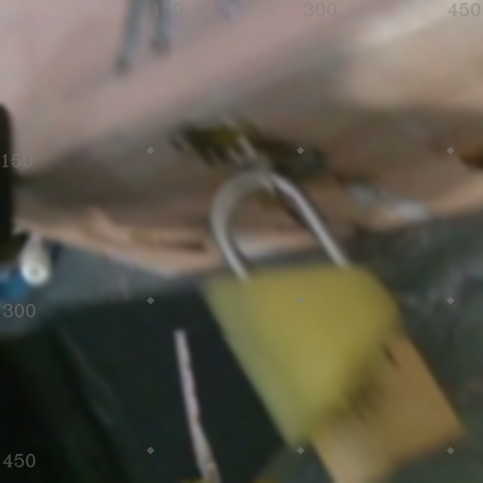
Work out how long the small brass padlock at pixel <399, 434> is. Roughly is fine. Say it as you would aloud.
Seven centimetres
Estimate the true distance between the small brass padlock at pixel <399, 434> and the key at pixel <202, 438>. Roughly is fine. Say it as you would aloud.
Four centimetres
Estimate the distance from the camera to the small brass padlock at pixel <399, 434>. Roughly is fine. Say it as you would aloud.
Seventeen centimetres
